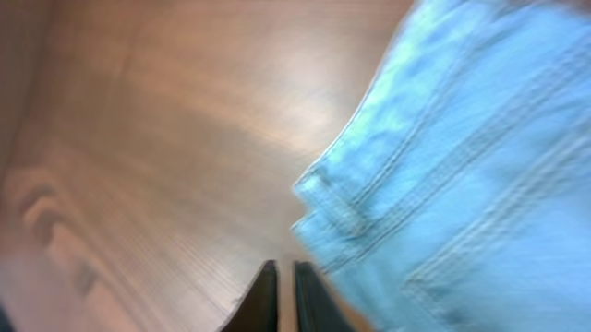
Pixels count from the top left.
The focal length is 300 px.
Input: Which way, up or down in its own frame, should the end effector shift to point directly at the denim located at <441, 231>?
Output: down
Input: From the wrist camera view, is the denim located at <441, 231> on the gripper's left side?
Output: No
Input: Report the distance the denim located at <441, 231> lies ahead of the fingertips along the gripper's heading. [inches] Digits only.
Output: 2.8
